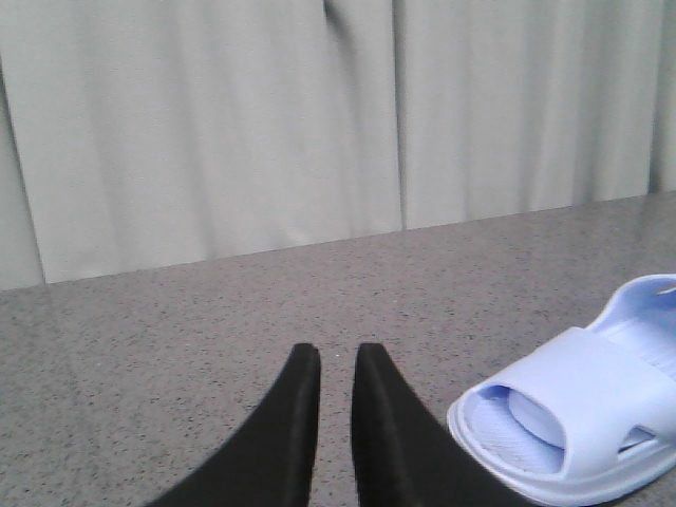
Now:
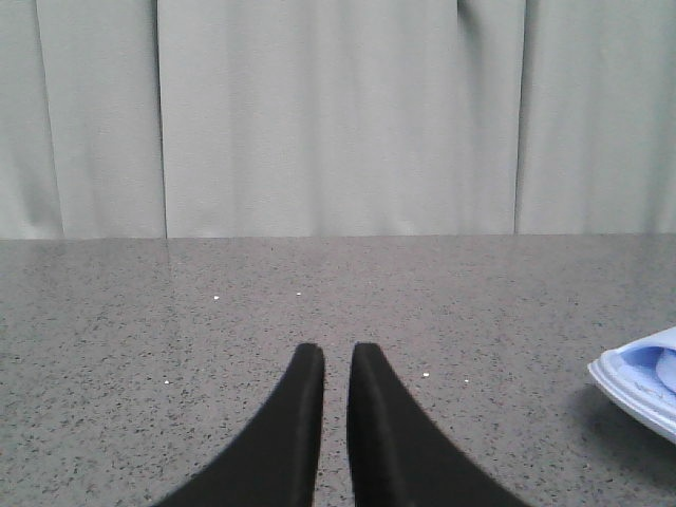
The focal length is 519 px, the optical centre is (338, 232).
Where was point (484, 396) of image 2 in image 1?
hidden
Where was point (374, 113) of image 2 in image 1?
[252, 129]
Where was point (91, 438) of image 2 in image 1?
out of view
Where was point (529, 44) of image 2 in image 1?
[397, 48]
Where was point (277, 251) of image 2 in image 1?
[167, 285]
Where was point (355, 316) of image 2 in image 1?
[246, 363]
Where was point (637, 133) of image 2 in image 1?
[506, 120]
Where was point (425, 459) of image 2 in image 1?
on the gripper
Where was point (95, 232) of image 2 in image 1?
out of view
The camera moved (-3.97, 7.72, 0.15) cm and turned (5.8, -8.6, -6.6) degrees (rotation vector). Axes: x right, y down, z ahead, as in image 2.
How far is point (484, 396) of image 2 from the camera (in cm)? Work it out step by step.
Match in image 1: hidden, so can't triangulate
Depth by eye ≈ 31.7 cm
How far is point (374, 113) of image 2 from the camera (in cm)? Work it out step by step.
Match in image 1: (252, 129)
Lens distortion: small
Corrected for the turn = (252, 129) rotated by (-5.8, 8.6, 6.6) degrees = (340, 179)
Parallax in y = 179 - 113 = 66 px
Pixels from centre = 179 - 232 = -53 px
Depth = (focal length * move down - pixels from centre * move ahead) / parallax = (519 * 7.72 - (-53) * 0.15) / 66 = (4006.68 - (-7.95)) / 66 = 4014.63 / 66 = 60.8 cm
